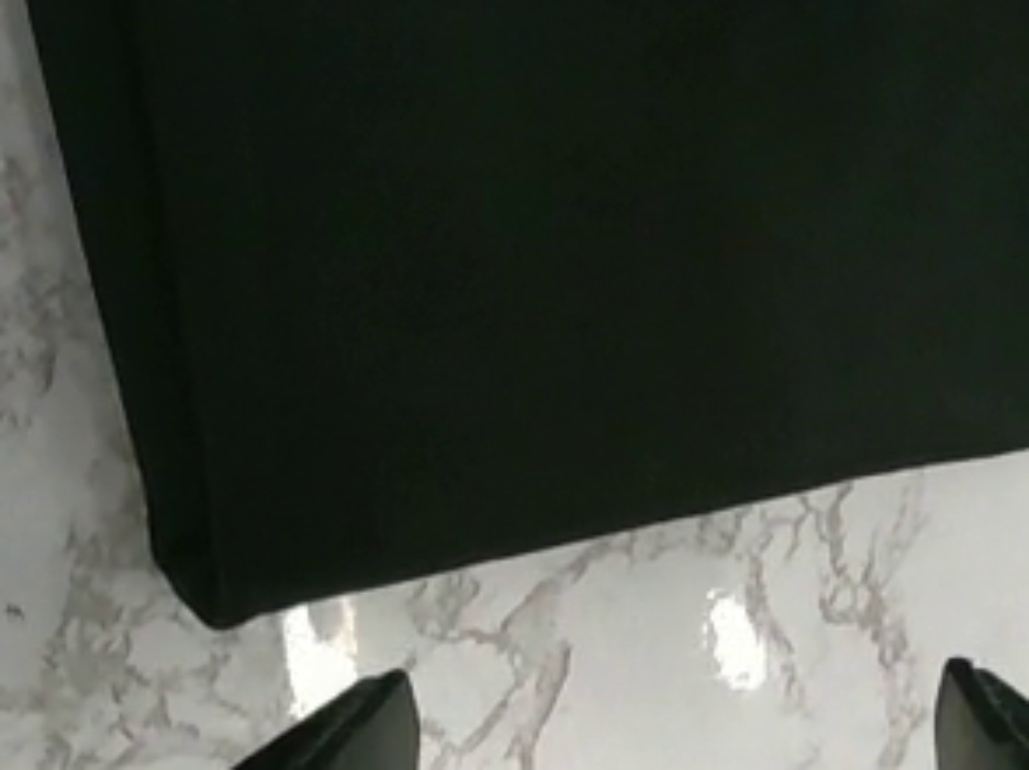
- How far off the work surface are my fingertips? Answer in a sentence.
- I'd estimate 49 millimeters.
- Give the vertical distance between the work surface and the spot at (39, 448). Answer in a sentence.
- It's 0 millimeters up.
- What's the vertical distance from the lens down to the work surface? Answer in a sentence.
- The camera is at 163 millimeters.
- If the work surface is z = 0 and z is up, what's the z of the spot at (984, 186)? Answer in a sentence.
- It's 18 millimeters up.
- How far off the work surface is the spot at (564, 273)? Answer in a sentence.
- Its height is 15 millimeters.
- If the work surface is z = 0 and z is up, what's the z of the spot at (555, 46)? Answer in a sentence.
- It's 15 millimeters up.
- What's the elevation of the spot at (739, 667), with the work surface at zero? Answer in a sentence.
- Its height is 0 millimeters.
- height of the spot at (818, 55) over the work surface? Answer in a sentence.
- Its height is 17 millimeters.
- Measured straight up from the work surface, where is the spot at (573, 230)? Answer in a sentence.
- It's 15 millimeters up.
